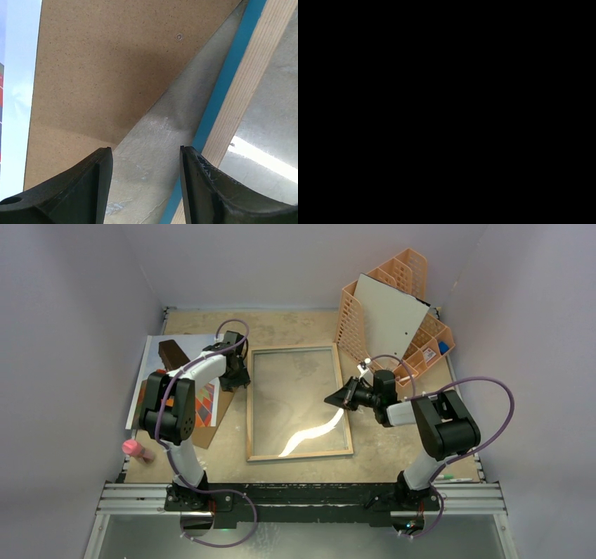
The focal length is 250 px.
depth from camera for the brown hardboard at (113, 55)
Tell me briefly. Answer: I'd say 13.9 centimetres.
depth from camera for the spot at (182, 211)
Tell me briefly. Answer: I'd say 18.0 centimetres.
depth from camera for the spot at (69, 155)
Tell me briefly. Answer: I'd say 17.0 centimetres.
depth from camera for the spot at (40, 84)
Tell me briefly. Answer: I'd say 14.7 centimetres.
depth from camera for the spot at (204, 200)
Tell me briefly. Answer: I'd say 8.6 centimetres.
